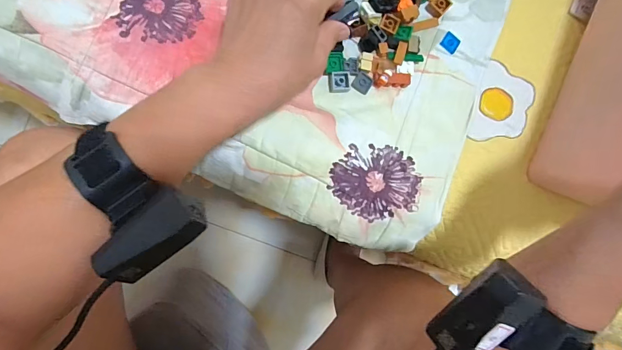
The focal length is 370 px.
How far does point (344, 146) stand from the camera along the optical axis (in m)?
0.331

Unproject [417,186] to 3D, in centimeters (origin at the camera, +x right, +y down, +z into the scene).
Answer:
(9.5, 1.0, 33.9)

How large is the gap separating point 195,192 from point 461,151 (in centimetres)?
53.3

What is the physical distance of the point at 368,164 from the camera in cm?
33.5

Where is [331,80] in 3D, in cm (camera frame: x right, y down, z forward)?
(1.8, -8.3, 32.1)

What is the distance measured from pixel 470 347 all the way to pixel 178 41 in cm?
30.7

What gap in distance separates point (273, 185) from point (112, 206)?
5.56 inches

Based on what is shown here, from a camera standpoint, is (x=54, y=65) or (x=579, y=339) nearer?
(x=579, y=339)

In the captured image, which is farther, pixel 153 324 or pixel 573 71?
pixel 153 324

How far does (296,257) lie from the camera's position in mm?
793

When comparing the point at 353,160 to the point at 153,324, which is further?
the point at 153,324

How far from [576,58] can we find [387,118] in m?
0.201

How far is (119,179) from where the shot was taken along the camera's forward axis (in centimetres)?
22.1

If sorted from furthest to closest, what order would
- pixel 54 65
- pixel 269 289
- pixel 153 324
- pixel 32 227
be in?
pixel 269 289
pixel 153 324
pixel 54 65
pixel 32 227

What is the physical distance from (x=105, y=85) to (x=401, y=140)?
0.260 metres

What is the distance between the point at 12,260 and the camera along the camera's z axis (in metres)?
0.209

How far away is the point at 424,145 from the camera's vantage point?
1.130 ft

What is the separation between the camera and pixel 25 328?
0.220 metres

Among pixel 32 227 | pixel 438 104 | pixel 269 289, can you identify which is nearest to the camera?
pixel 32 227

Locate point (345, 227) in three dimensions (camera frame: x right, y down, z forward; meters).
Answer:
(0.031, 0.048, 0.345)

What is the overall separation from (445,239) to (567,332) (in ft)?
0.463

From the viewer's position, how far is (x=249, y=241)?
2.552ft

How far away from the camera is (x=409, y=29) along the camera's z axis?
335 mm
